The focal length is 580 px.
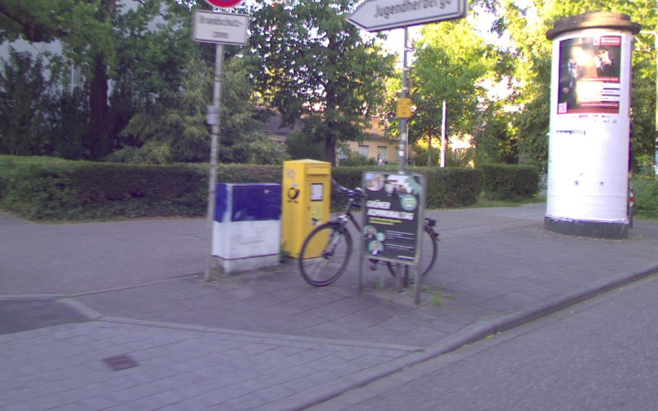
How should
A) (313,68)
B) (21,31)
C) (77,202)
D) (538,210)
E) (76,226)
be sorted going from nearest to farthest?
(76,226) → (77,202) → (21,31) → (538,210) → (313,68)

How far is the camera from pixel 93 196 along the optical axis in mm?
10359

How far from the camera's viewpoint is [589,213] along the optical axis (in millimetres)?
11955

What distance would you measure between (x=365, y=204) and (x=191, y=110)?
12357mm

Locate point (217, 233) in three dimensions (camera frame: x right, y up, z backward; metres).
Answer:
(-1.31, -0.31, -6.66)

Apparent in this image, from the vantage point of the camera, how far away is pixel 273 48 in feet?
81.4

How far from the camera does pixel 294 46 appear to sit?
24404 millimetres

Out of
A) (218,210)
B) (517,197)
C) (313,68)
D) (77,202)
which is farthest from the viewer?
(313,68)

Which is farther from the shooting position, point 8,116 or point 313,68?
point 313,68

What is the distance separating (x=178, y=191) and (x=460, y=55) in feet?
38.8

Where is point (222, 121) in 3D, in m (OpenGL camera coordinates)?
(-3.22, 2.44, -17.09)

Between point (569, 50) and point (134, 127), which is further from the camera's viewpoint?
point (134, 127)

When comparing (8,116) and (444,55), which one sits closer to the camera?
(8,116)

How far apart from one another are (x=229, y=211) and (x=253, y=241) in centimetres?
50

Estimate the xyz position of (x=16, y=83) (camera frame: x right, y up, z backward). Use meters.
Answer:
(-10.29, 3.84, -17.59)

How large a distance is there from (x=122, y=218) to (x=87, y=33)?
685 cm

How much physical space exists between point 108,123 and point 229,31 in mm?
14724

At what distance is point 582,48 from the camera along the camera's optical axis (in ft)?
38.6

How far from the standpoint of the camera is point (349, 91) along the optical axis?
2532 centimetres

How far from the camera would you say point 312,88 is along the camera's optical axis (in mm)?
27869

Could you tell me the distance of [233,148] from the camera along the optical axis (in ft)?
55.5

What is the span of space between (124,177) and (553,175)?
8.65m

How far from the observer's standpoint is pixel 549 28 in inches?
485
